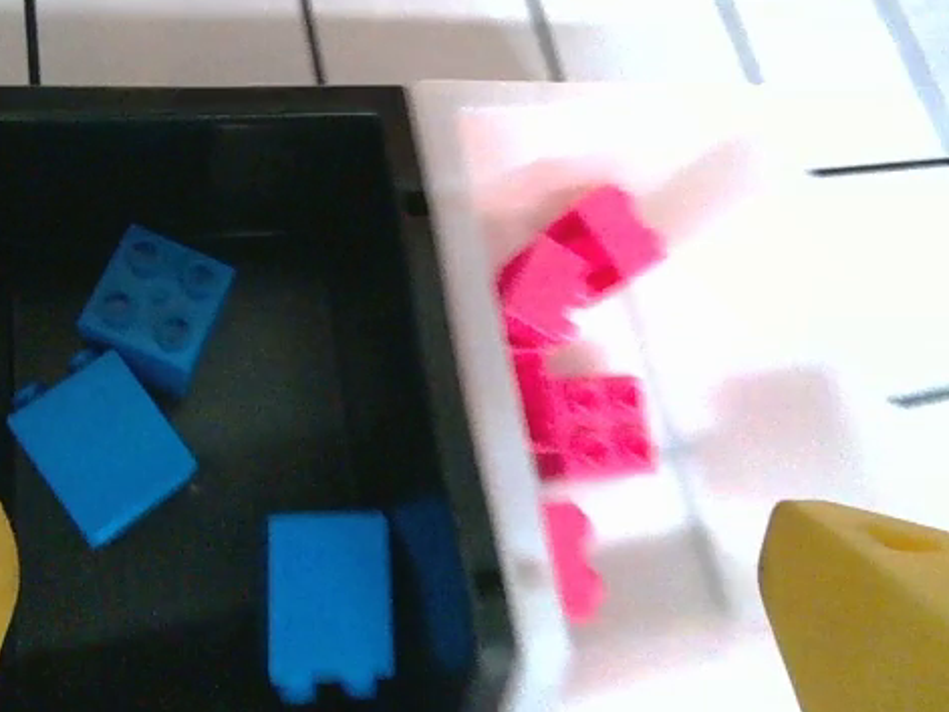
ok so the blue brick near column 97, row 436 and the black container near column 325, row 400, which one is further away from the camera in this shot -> The black container.
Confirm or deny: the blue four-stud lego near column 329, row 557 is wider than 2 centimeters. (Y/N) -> Y.
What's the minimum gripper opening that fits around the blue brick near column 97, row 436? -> 3.2 centimeters.
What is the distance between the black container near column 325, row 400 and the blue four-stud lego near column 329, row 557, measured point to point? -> 5.5 centimeters.
